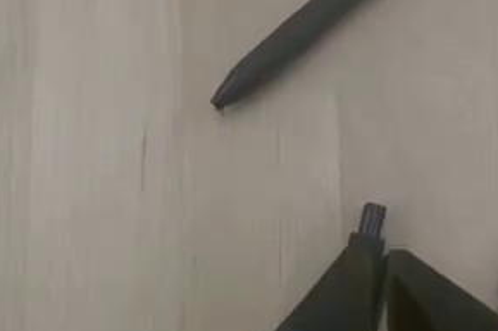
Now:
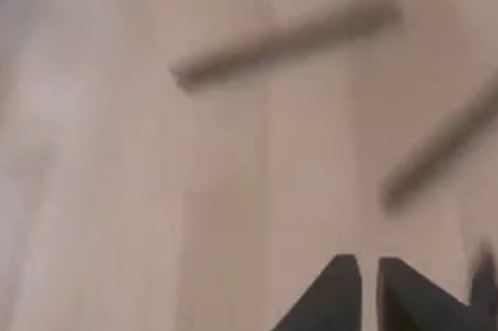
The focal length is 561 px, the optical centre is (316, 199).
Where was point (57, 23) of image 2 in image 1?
out of view
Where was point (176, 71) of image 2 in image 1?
out of view
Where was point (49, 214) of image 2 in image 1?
out of view
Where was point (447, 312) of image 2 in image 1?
on the gripper
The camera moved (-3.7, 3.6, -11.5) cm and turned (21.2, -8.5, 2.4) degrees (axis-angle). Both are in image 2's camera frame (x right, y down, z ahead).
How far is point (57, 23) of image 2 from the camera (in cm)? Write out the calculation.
Match in image 1: out of view, so can't triangulate
Estimated depth ≈ 42.3 cm
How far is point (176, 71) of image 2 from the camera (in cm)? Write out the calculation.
Match in image 1: out of view, so can't triangulate
Estimated depth ≈ 36.7 cm
